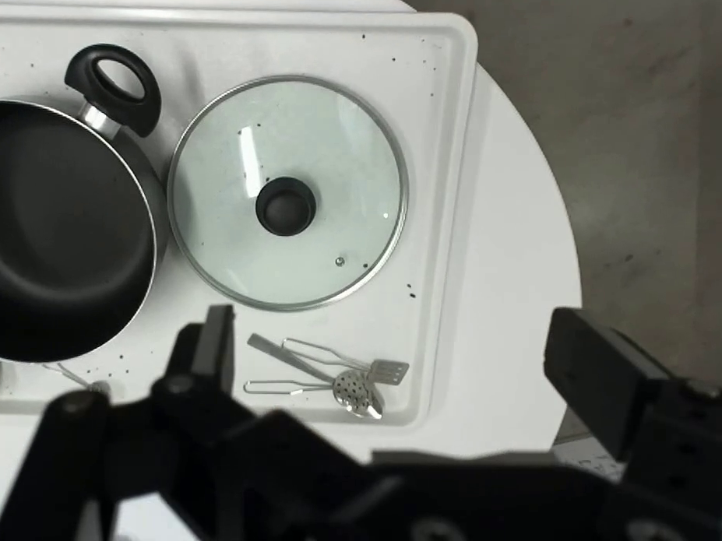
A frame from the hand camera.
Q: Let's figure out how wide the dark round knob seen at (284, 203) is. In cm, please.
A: About 5.9 cm
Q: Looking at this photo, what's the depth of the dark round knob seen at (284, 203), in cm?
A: About 53.8 cm
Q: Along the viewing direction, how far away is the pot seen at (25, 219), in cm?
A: About 61.4 cm
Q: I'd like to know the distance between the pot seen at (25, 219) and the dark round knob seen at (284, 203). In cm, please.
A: About 28.8 cm
